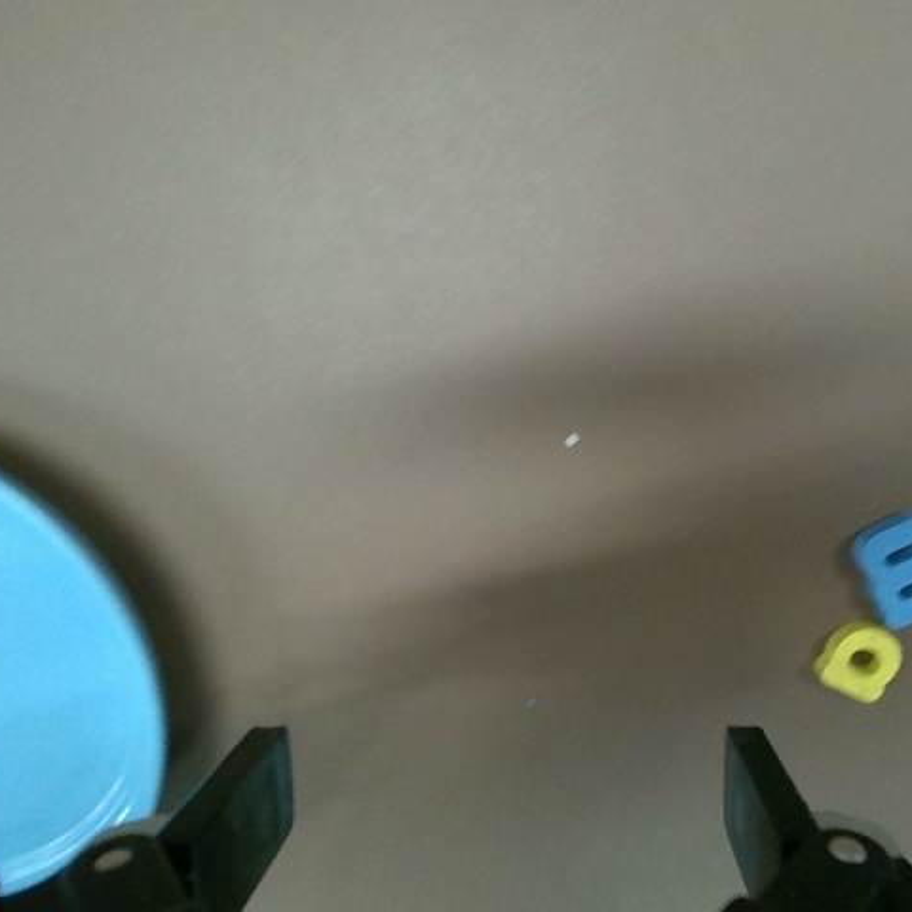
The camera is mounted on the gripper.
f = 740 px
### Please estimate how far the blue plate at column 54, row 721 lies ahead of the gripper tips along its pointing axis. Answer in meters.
0.081 meters

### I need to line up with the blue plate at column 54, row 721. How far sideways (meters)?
0.160 meters left

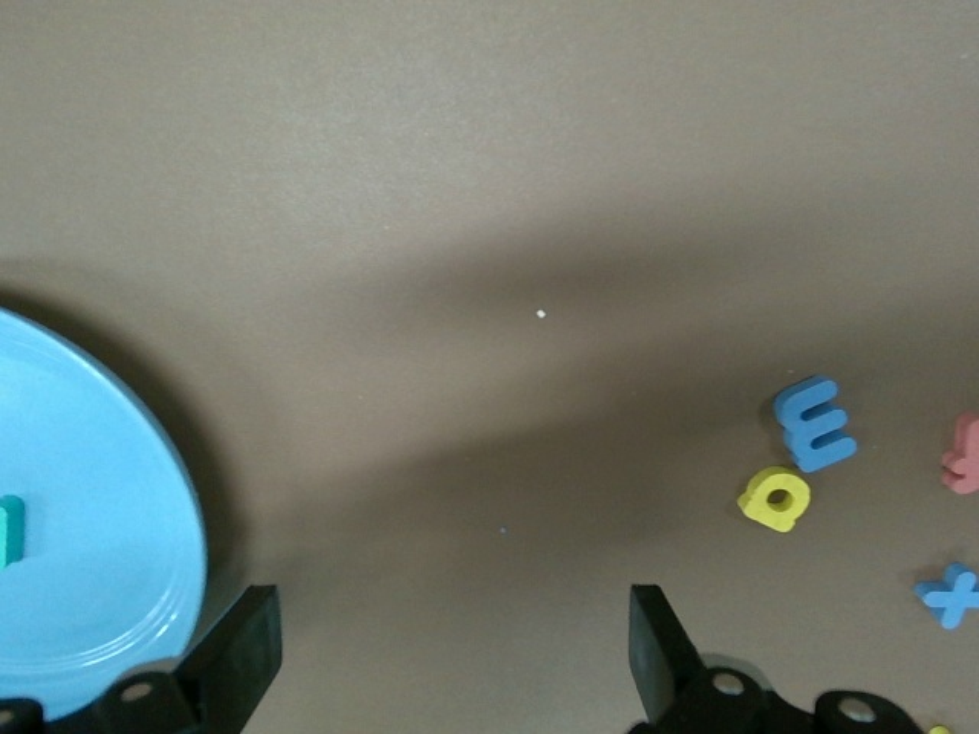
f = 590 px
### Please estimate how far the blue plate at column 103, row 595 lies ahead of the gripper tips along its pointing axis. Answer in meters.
0.084 meters

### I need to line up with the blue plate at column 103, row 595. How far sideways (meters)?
0.157 meters left

